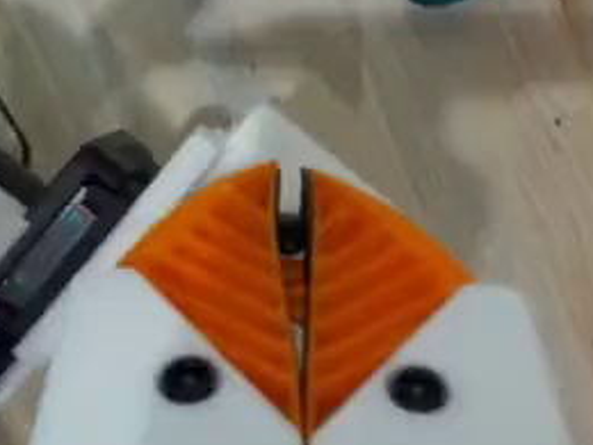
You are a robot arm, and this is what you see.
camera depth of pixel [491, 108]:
38.3 centimeters
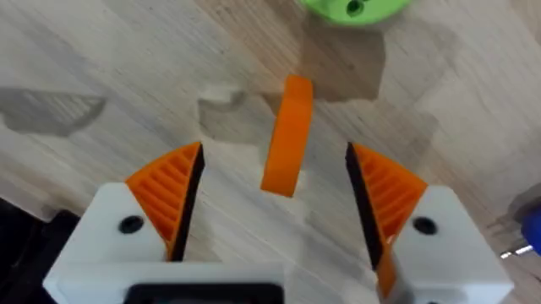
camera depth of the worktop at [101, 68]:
24.5 centimeters
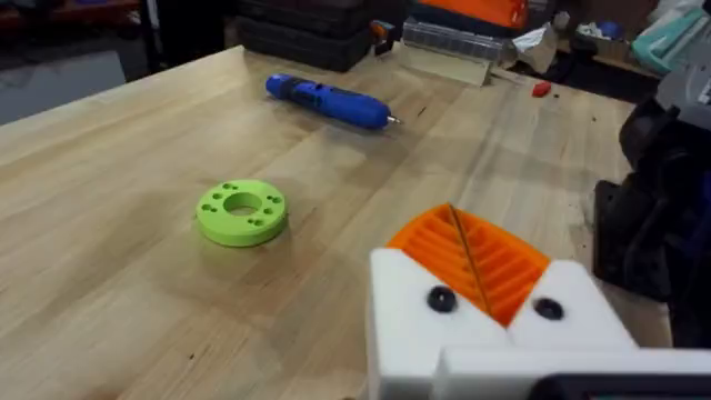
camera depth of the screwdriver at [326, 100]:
60.6 centimeters
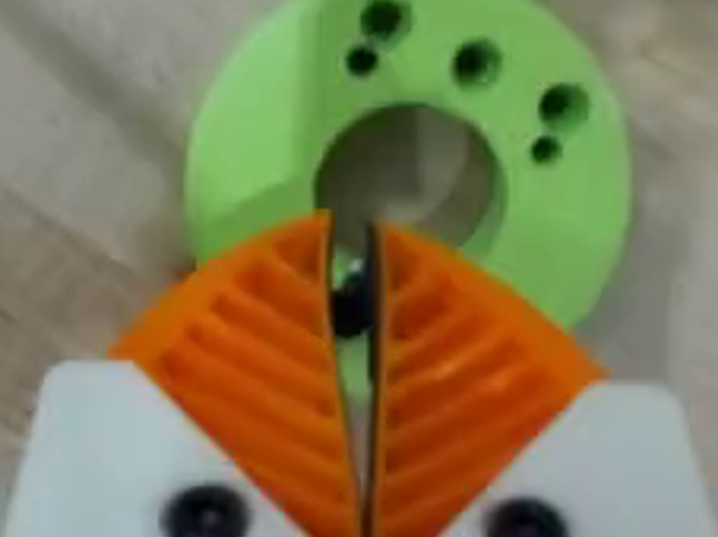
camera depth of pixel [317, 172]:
24.5 centimeters
